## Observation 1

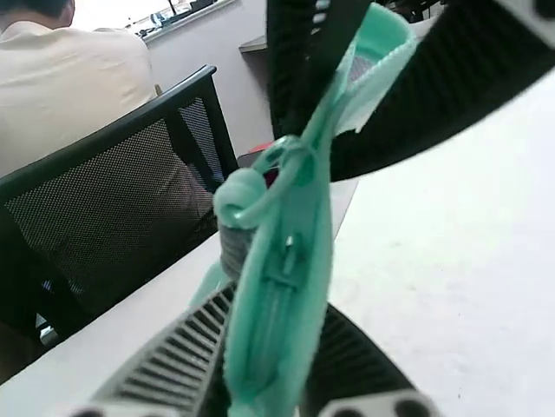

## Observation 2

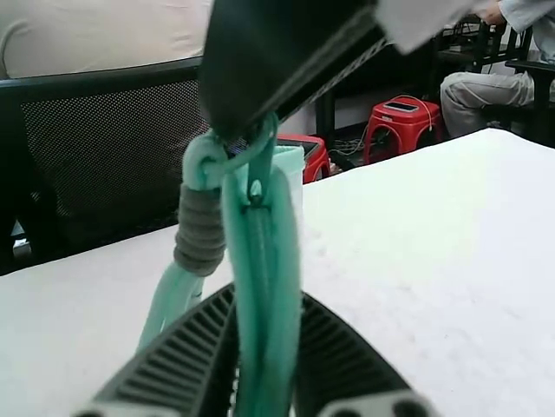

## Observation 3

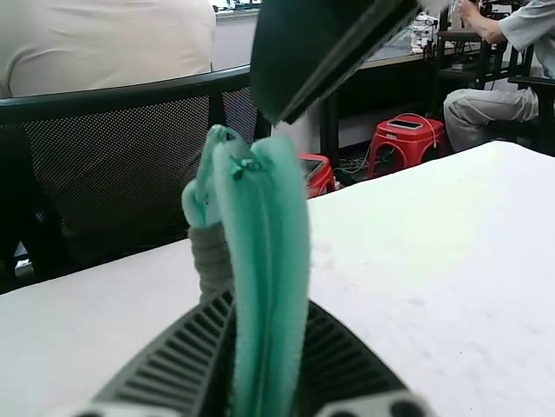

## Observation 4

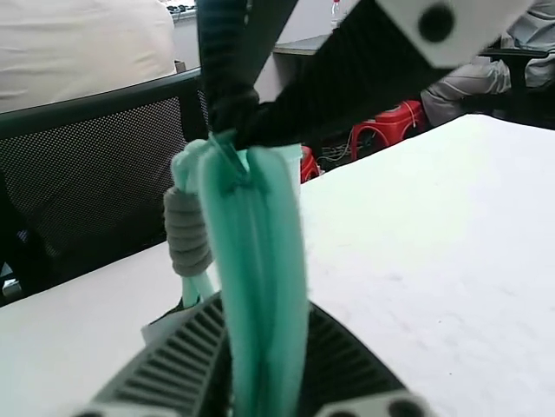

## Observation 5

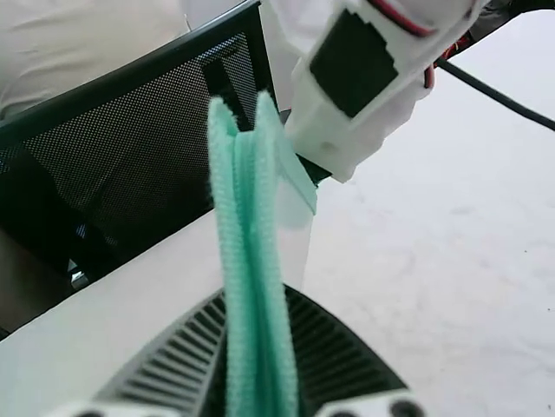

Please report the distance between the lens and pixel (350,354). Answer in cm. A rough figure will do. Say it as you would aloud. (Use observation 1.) ten centimetres
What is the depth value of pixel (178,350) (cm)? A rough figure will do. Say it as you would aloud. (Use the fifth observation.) nine centimetres
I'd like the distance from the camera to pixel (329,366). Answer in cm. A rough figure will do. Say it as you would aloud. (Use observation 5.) nine centimetres
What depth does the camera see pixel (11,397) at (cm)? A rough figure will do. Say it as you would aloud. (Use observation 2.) thirty-one centimetres
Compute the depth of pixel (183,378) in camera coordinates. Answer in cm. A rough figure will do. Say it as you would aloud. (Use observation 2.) nine centimetres
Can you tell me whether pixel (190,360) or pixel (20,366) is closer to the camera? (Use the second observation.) pixel (190,360)
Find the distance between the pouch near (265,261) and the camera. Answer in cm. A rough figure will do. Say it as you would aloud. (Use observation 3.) ten centimetres
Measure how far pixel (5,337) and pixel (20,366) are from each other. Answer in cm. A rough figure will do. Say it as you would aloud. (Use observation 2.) five centimetres
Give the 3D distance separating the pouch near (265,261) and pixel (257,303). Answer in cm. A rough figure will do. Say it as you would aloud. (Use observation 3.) one centimetre
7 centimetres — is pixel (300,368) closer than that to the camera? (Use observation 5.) no
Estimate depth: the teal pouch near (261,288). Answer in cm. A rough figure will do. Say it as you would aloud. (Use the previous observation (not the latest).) nine centimetres
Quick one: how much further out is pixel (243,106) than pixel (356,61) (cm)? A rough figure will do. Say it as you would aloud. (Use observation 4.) three centimetres
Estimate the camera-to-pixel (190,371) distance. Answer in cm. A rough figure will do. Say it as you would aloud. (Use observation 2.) nine centimetres
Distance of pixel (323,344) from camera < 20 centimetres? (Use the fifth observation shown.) yes
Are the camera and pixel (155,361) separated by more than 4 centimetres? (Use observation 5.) yes
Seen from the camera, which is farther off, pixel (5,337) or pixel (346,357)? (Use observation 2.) pixel (5,337)
